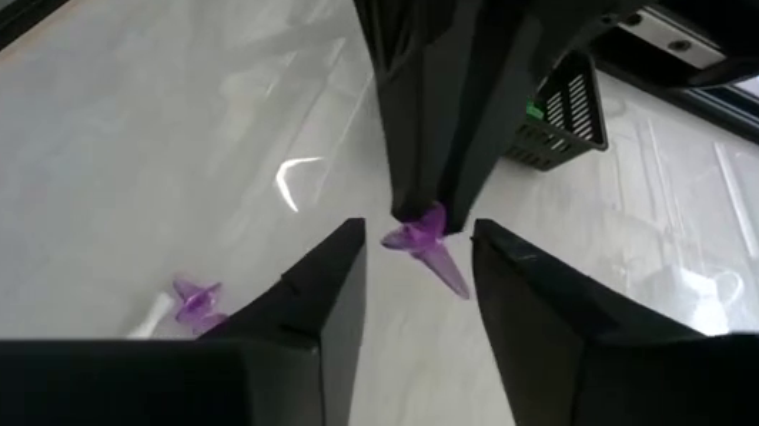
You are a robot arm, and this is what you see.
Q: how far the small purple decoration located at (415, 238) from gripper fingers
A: 1.0 centimeters.
